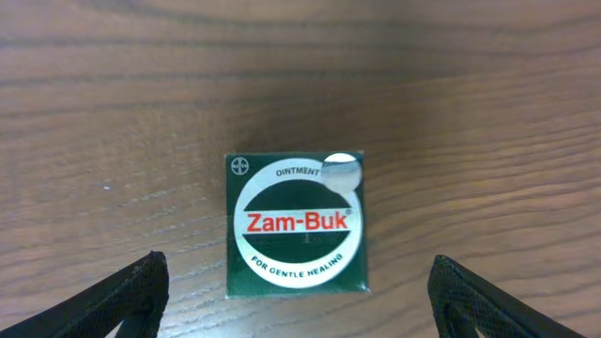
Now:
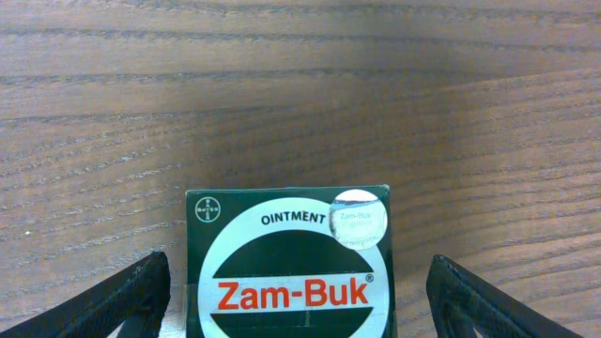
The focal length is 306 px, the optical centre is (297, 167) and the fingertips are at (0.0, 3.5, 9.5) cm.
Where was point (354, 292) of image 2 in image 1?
[338, 221]
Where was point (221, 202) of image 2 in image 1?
[248, 161]
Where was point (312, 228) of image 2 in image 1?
[310, 178]
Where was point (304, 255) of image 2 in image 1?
[304, 196]
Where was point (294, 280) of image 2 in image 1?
[298, 212]
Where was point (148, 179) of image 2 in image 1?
[192, 150]
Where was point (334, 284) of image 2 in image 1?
[325, 215]
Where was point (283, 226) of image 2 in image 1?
[290, 177]
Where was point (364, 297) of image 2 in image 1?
[345, 224]
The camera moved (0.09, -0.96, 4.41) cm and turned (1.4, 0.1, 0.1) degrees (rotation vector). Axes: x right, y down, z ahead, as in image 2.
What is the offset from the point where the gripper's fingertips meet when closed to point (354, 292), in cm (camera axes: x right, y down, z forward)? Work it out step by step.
Same point in image 1: (338, 221)
Lens distortion: small
Corrected for the turn = (338, 221) rotated by (-1.4, -0.1, -0.1) degrees = (338, 229)
Shift in y = 229 - 292 = -63 px
Pixels from centre = 229 - 167 = 62 px
Depth = (focal length · move down - pixels from centre · move ahead) / shift = (306 · (-0.96) - 62 · 4.41) / (-63) = (-293.76 - 273.42) / (-63) = -567.18 / (-63) = 9.0 cm
Right of the camera = (x - centre x) · depth / focal length = (354 - 297) · 9.0 / 306 = 1.7 cm
Down from the camera = (y - centre y) · depth / focal length = (292 - 167) · 9.0 / 306 = 3.7 cm
From the fingertips = (right, down, depth) - fingertips = (1.7, 3.7, 9.0) - (0.0, 3.5, 9.5) = (1.7, 0.2, -0.5) cm
Would the fingertips close on that exact spot? yes
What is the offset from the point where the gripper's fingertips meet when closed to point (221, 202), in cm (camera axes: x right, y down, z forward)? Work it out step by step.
Same point in image 1: (248, 161)
Lens distortion: small
Corrected for the turn = (248, 161) rotated by (-1.4, -0.1, -0.1) degrees = (247, 169)
Shift in y = 169 - 202 = -33 px
Pixels from centre = 169 - 167 = 2 px
Depth = (focal length · move down - pixels from centre · move ahead) / shift = (306 · (-0.96) - 2 · 4.41) / (-33) = (-293.76 - 8.82) / (-33) = -302.58 / (-33) = 9.2 cm
Right of the camera = (x - centre x) · depth / focal length = (221 - 297) · 9.2 / 306 = -2.3 cm
Down from the camera = (y - centre y) · depth / focal length = (202 - 167) · 9.2 / 306 = 1.1 cm
From the fingertips = (right, down, depth) - fingertips = (-2.3, 1.1, 9.2) - (0.0, 3.5, 9.5) = (-2.3, -2.4, -0.3) cm
Would the fingertips close on that exact spot? no
